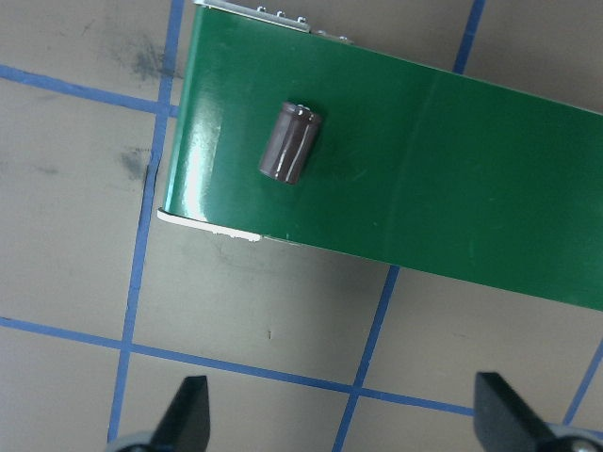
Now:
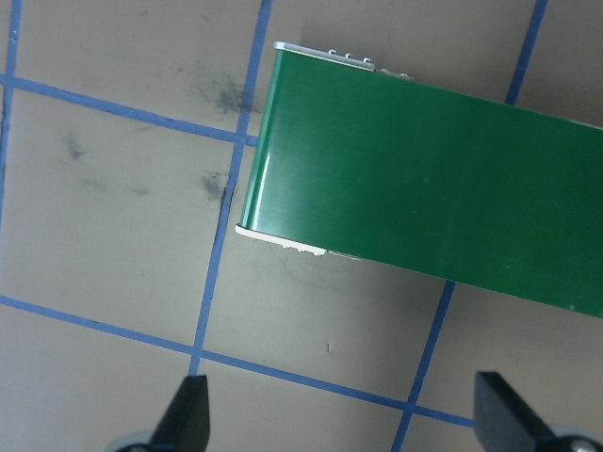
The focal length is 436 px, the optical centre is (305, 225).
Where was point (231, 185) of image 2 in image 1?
[154, 162]
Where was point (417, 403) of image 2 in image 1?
[364, 385]
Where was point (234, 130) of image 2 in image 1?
[155, 99]
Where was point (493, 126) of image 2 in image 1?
[439, 97]
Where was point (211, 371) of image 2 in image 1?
[143, 365]
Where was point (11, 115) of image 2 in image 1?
out of view
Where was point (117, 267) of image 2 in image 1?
[27, 257]
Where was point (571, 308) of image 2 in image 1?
[516, 289]
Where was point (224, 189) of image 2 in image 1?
[147, 167]
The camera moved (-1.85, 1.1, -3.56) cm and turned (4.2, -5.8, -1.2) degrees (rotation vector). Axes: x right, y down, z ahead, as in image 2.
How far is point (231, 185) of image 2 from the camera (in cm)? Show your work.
Same point in image 1: (154, 162)
Lens distortion: small
Without the rotation = (154, 162) rotated by (-4.2, 5.8, 1.2) degrees = (204, 193)
Parallax in x = 204 - 231 = -27 px
Pixels from centre = 204 - 305 = -101 px
Depth = (focal length * move right - pixels from centre * move ahead) / parallax = (436 * (-1.85) - (-101) * (-3.56)) / (-27) = (-806.6 - 359.56) / (-27) = -1166.16 / (-27) = 43.2 cm
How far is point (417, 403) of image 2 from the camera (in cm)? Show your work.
Same point in image 1: (364, 385)
Lens distortion: small
Without the rotation = (364, 385) rotated by (-4.2, 5.8, 1.2) degrees = (408, 428)
Parallax in y = 428 - 403 = 25 px
Pixels from centre = 428 - 225 = 203 px
Depth = (focal length * move down - pixels from centre * move ahead) / parallax = (436 * 1.1 - 203 * (-3.56)) / 25 = (479.6 - (-722.68)) / 25 = 1202.28 / 25 = 48.1 cm
